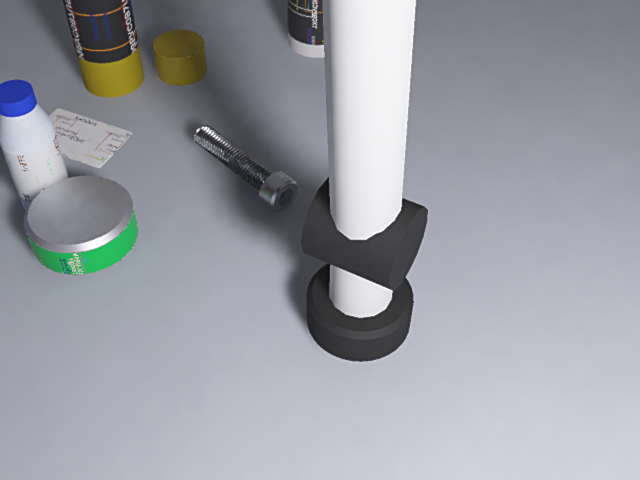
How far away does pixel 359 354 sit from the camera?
57.0cm

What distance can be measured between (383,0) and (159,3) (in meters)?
0.599

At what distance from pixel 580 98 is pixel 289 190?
0.321 m

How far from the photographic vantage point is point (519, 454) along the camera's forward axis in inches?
21.00

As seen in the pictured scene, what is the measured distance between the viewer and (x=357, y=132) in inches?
16.98

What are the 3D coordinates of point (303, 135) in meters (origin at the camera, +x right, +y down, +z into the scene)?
(-0.015, -0.098, 0.752)

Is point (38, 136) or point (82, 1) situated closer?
point (38, 136)

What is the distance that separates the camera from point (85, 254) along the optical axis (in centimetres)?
61.3

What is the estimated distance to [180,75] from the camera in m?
0.792

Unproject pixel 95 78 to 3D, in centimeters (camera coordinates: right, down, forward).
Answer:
(-21.6, -15.5, 77.3)

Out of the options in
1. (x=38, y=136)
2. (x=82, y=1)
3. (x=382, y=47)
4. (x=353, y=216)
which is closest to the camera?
(x=382, y=47)

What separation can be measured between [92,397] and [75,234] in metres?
0.130

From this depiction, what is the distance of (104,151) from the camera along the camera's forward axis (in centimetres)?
73.2

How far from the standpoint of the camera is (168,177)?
0.711 meters

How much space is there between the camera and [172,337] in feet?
1.950

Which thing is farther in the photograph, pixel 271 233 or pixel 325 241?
pixel 271 233

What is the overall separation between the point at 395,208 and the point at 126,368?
23.1cm
